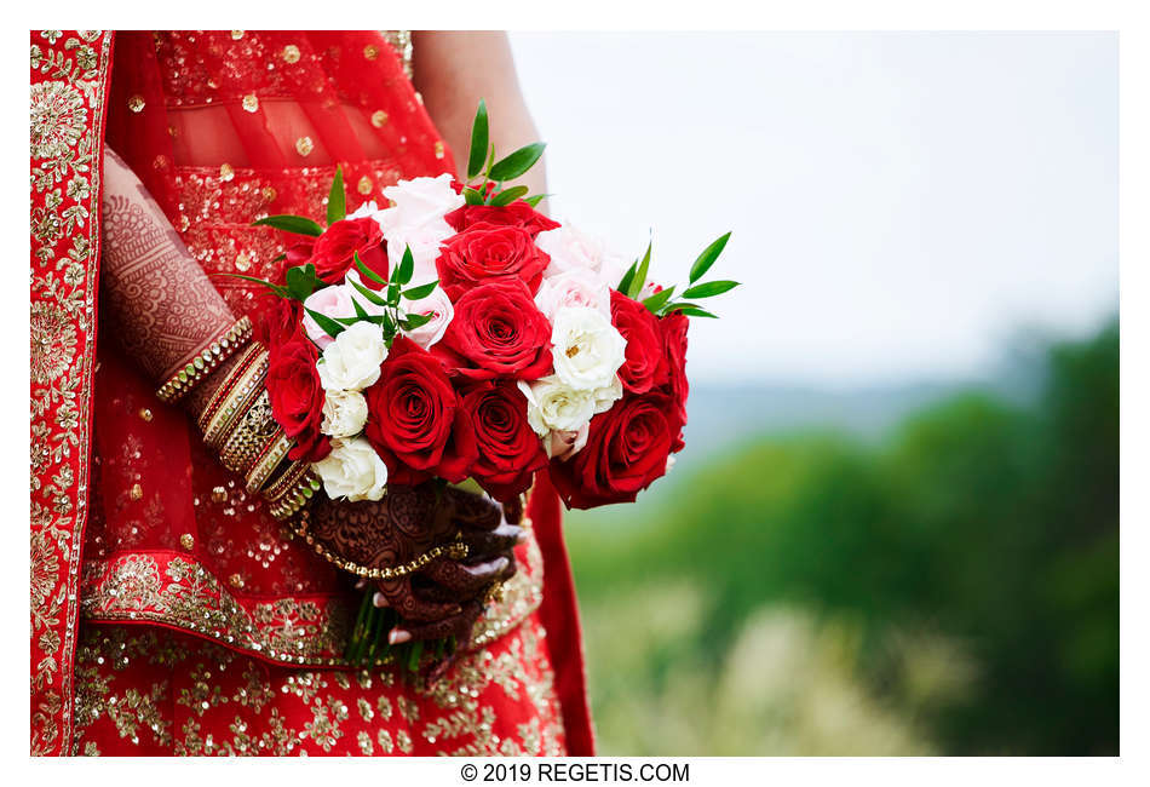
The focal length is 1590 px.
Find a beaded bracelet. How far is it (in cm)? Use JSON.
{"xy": [237, 401], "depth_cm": 90.6}
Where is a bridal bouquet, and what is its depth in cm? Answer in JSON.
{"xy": [476, 342], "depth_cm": 85.0}
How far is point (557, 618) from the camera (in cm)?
115.8
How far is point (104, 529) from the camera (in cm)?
91.7
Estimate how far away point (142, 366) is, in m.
0.928
